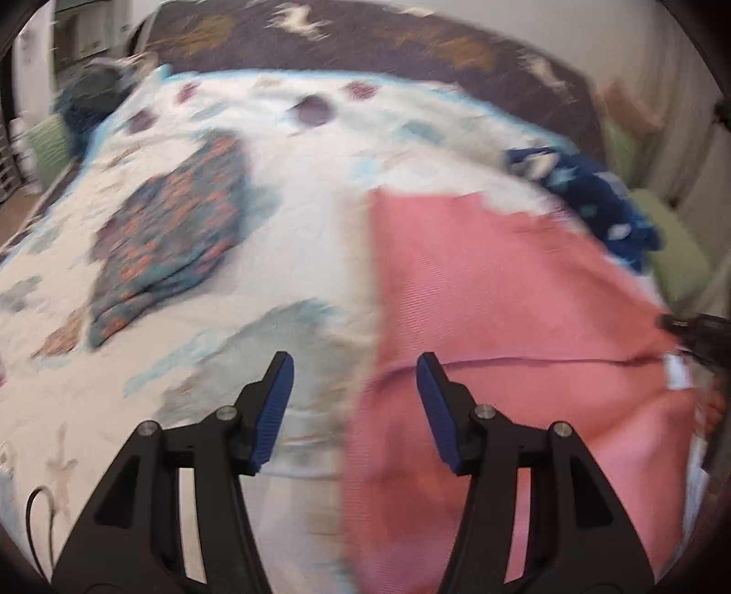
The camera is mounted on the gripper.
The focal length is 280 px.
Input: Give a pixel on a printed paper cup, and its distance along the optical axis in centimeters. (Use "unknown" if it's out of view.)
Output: unknown
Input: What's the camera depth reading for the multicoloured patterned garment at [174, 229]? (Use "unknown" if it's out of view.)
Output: 23.2 centimetres.
